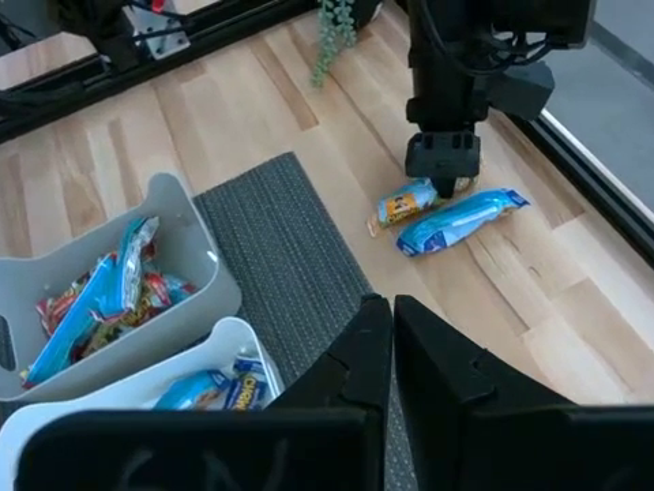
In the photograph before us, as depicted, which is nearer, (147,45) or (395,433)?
(395,433)

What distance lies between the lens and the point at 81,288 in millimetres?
425

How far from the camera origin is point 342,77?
0.554 metres

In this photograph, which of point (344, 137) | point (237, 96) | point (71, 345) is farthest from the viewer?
point (237, 96)

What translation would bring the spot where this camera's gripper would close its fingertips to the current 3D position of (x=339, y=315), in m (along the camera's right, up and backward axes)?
(-0.005, -0.046, -0.301)

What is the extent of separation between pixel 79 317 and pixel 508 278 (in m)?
0.378

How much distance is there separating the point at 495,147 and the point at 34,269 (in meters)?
0.471

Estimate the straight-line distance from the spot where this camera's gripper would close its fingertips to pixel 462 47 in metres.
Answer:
0.285

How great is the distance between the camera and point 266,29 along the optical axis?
2.047 feet

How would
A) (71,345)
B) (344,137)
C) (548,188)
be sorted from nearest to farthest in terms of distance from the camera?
(71,345) → (548,188) → (344,137)

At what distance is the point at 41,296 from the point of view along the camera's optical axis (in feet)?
1.469

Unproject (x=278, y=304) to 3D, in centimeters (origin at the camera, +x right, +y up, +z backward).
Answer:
(-4.5, -5.6, -42.6)

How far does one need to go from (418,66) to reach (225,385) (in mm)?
304

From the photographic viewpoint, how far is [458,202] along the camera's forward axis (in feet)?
1.370

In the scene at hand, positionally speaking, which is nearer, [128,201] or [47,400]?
[47,400]

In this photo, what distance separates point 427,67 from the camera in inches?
13.44

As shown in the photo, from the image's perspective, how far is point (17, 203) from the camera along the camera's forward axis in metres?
0.545

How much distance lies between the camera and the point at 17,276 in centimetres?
42.3

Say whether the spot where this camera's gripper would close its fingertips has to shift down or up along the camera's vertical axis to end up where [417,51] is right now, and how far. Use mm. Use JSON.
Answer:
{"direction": "up", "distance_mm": 169}

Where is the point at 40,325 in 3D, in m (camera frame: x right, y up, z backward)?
(-0.271, -0.075, -0.438)

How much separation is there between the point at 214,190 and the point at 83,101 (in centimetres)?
25.2

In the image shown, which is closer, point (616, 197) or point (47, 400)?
point (47, 400)

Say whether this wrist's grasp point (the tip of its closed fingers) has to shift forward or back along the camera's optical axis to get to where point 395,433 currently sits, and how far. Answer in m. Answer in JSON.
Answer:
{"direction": "forward", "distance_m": 0.247}

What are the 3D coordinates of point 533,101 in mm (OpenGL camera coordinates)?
(167, 116, -346)

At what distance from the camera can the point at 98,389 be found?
367 mm

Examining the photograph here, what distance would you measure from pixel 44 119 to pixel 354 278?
47.5cm

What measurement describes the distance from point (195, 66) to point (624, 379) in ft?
1.997
